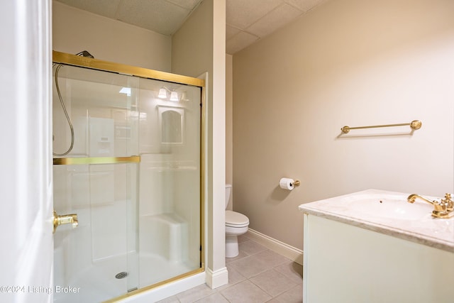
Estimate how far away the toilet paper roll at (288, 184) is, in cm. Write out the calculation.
Edges: (278, 184), (294, 184)
Actual size ≈ 16.7 cm
Size in pixels = 294 - 278 = 16 px
Focal length ≈ 210 px
Distance from the camera = focal length × actual size / size in pixels = 210 × 16.7 / 16 = 219.2 cm
